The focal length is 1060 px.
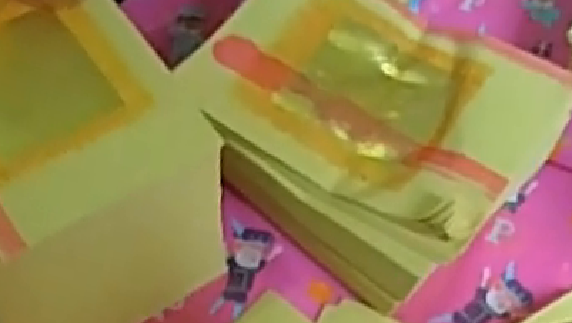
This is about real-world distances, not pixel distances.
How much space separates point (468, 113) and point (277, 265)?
0.17 metres

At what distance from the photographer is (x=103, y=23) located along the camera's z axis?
0.69 metres

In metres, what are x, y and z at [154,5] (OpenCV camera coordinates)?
(-0.106, -0.126, 0.863)

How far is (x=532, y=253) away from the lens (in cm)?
73.8

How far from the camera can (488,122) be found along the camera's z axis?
0.67 metres

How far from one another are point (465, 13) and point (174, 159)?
0.33 metres

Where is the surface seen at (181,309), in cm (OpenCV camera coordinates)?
(-7.1, 10.1, 72.2)

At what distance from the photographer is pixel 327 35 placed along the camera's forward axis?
0.73 metres

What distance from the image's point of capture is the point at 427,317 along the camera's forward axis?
724mm

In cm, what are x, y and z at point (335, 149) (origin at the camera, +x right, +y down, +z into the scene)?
(3.2, -0.8, 68.5)

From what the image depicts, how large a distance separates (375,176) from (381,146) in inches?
0.93

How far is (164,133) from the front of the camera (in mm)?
627

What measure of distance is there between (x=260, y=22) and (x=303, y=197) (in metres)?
0.13

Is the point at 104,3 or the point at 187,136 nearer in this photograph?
the point at 187,136

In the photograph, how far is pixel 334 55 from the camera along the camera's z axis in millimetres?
726

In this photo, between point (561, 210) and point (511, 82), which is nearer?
point (511, 82)

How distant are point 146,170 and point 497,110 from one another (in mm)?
226

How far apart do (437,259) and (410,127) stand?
0.10 metres

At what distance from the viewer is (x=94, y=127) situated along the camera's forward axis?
63.2 cm

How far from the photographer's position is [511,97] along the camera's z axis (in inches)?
26.67
